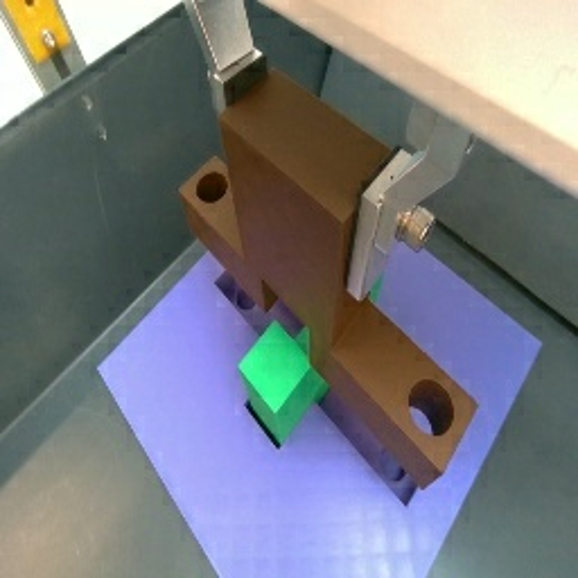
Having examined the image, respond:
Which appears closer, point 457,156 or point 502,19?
point 502,19

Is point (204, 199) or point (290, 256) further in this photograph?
point (204, 199)

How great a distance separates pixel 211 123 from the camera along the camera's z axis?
345mm

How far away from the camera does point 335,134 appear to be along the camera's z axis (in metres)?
0.13

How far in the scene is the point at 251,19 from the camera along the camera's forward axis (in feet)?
1.07

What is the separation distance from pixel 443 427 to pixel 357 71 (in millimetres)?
309

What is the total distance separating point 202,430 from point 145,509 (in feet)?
0.27

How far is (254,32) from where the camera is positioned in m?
0.33

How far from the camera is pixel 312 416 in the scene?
0.784 feet

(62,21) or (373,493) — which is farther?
(62,21)

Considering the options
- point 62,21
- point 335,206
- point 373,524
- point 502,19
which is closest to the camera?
point 502,19

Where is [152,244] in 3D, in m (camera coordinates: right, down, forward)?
(-0.128, -0.032, 0.346)

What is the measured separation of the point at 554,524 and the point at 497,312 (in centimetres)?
11.8

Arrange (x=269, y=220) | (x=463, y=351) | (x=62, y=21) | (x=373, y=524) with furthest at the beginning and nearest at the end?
(x=62, y=21) > (x=463, y=351) > (x=373, y=524) > (x=269, y=220)

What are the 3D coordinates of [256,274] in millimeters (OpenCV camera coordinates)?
(-14, -6, 190)

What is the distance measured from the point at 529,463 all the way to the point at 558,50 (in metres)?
0.28

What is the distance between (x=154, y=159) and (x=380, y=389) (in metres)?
0.26

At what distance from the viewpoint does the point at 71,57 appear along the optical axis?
29.2 centimetres

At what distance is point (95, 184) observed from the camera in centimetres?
29.3

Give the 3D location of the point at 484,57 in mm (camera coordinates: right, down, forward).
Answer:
(36, -31, 62)

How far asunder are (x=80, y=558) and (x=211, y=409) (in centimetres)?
13.4

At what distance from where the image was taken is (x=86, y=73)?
0.878ft

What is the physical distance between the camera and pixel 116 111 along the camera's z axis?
28.7 cm
